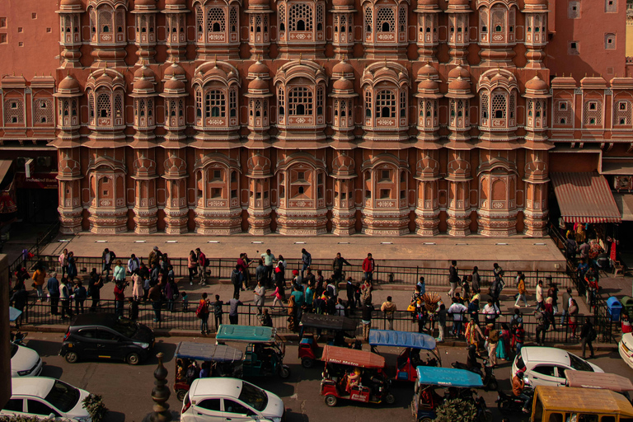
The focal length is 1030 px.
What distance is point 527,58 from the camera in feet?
185

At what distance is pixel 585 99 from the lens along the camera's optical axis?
56562 mm

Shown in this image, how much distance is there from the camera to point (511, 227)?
188ft

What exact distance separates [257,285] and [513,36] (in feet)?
68.1

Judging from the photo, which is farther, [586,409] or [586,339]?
[586,339]

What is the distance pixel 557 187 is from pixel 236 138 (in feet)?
59.1

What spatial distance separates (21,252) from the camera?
55.5 m

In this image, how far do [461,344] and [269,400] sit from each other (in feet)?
35.0

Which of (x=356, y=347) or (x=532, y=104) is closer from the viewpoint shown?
(x=356, y=347)

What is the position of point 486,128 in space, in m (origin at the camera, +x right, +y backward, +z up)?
(9.33, -56.31, 4.54)

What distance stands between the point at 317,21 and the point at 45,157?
17666 mm

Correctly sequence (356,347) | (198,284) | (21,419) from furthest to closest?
(198,284) → (356,347) → (21,419)

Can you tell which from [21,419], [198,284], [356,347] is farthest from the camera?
[198,284]

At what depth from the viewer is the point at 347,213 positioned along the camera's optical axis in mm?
57281

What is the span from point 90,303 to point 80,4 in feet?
60.6

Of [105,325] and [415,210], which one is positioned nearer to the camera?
[105,325]

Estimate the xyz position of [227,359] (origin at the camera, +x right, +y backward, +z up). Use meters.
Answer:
(-3.30, -37.97, -5.50)

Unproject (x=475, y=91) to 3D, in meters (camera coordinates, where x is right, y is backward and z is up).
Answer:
(8.77, -56.53, 6.60)

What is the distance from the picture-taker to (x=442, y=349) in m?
43.6

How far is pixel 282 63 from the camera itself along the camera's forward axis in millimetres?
56812

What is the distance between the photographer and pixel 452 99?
56.2 meters

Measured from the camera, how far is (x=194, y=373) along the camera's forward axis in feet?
126

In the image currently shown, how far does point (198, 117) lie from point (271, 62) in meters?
5.09
